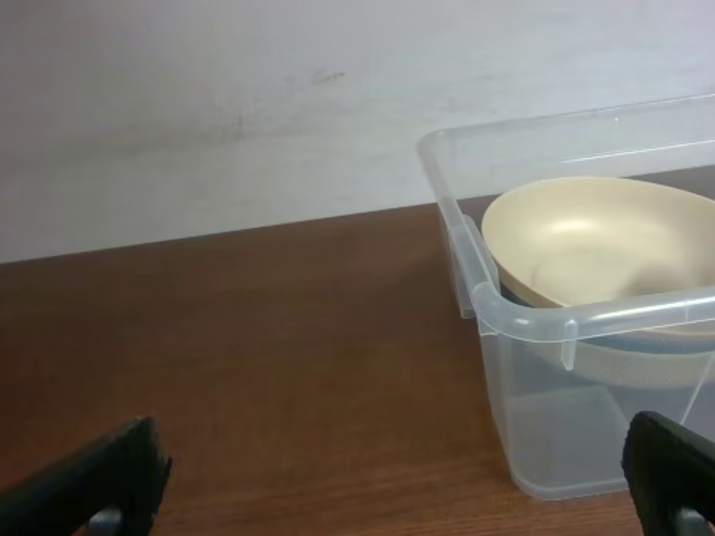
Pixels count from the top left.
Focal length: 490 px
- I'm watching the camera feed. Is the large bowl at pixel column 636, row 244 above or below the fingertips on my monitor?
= above
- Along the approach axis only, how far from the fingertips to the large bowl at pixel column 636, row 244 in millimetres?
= 299
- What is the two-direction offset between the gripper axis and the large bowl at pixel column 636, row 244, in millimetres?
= 197 to the right, then 86 down
